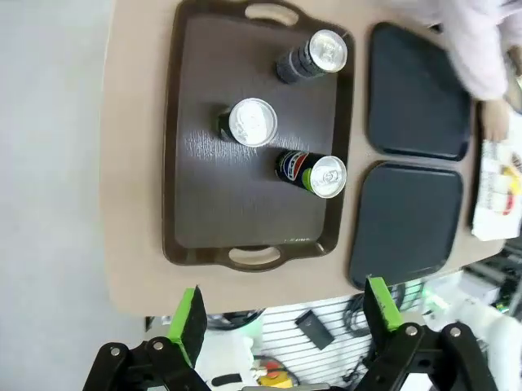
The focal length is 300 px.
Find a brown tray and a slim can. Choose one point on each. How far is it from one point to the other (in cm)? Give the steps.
Brown tray: at (232, 216), depth: about 44.7 cm
Slim can: at (320, 174), depth: about 34.2 cm
Offset in the image plane: about 12.4 cm
Depth offset = 44.7 - 34.2 = 10.5 cm
Total distance = sqrt(offset in the image plane^2 + depth offset^2) = sqrt(12.4^2 + 10.5^2) = 16.2 cm
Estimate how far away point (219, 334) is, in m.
0.611
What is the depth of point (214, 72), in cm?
38.7
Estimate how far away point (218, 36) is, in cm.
37.5
